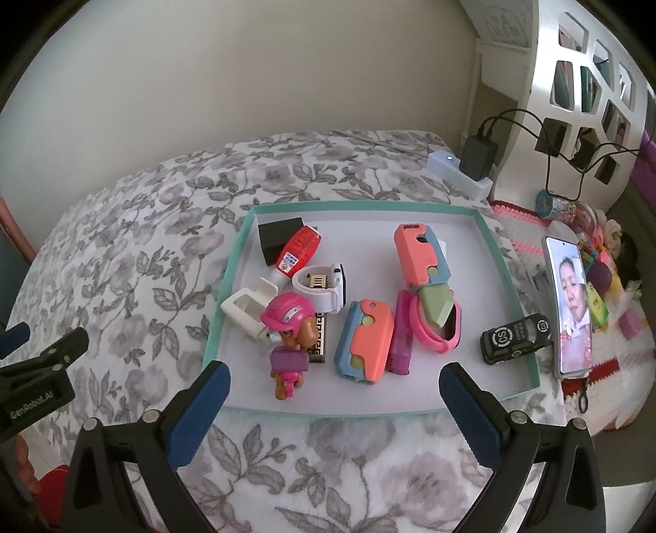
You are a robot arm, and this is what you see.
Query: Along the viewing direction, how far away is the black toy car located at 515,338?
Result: Roughly 173 millimeters
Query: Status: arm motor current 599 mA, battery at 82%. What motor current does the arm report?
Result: 599 mA
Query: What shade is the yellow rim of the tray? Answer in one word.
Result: Teal
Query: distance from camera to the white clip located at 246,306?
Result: Roughly 226 millimeters
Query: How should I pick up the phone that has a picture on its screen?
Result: Grip it gently by its side edges so you don't press on the screen.
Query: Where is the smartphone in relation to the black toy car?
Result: The smartphone is next to the black toy car, just to its right.
